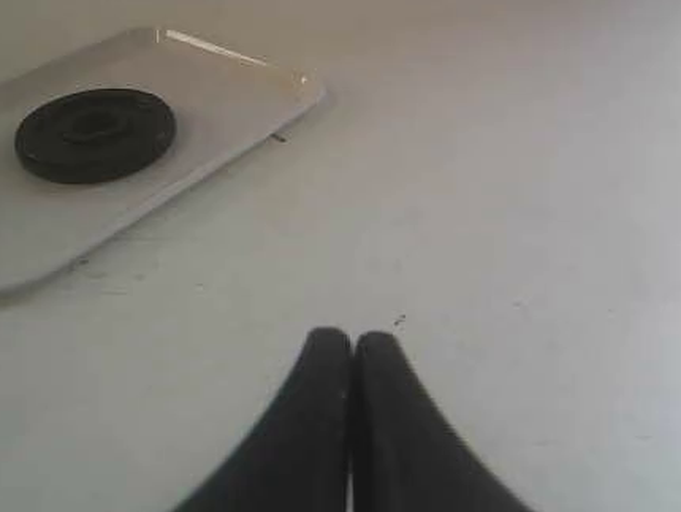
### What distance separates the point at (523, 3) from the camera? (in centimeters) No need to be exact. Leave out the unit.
64

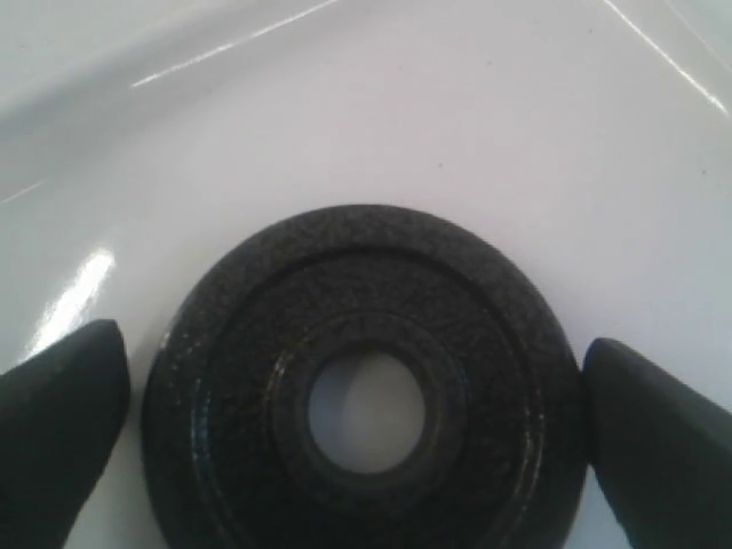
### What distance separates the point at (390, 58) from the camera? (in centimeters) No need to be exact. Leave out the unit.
15

